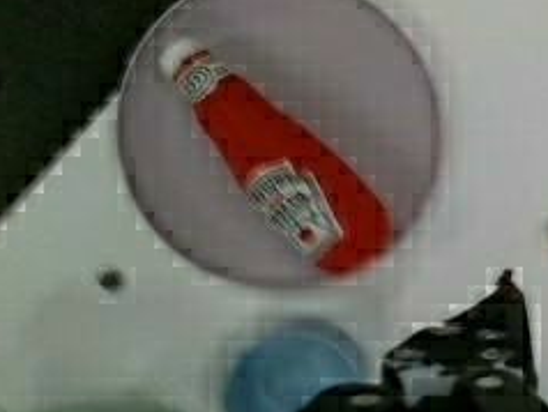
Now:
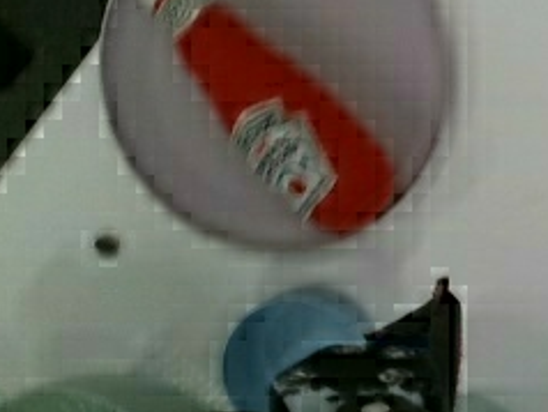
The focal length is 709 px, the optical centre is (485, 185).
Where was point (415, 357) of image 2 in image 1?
on the gripper
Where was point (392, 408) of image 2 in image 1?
on the gripper
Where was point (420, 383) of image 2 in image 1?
on the gripper
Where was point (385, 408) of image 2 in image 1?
on the gripper
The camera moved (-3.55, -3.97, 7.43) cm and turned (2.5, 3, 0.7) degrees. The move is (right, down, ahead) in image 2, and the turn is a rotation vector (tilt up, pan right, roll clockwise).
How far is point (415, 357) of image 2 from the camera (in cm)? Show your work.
Same point in image 1: it moves with the camera, so can't triangulate
Depth: about 12.1 cm
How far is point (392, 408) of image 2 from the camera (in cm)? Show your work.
Same point in image 1: it moves with the camera, so can't triangulate
Depth: about 10.0 cm
